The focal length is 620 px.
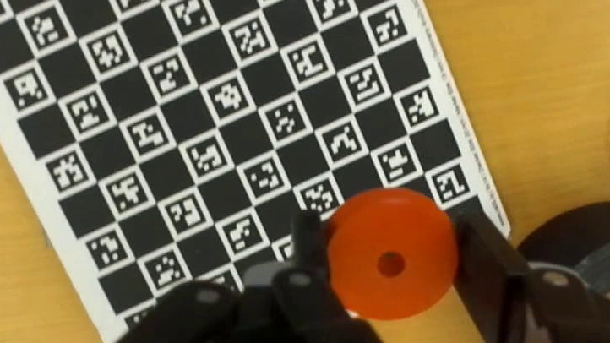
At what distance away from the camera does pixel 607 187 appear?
0.312 metres

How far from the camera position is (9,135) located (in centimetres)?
27.1

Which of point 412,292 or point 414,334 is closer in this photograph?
point 412,292

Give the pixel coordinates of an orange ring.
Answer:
(391, 225)

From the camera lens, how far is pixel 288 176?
288 millimetres

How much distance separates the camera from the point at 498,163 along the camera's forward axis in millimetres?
306

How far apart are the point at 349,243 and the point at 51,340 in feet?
0.701

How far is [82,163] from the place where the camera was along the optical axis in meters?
0.276

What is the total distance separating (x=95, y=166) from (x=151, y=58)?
0.055 meters

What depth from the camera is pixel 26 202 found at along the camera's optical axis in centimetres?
29.6

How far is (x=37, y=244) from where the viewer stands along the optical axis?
11.81 inches

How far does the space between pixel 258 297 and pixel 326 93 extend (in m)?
0.170

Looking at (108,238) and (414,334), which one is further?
(414,334)

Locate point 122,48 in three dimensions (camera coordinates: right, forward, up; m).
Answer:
(-0.081, 0.271, 0.055)

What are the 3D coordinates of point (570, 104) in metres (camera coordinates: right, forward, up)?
(0.127, 0.304, 0.032)

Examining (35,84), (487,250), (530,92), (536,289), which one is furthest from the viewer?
(530,92)

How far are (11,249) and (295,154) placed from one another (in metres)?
0.148

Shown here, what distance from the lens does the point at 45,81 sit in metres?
0.270
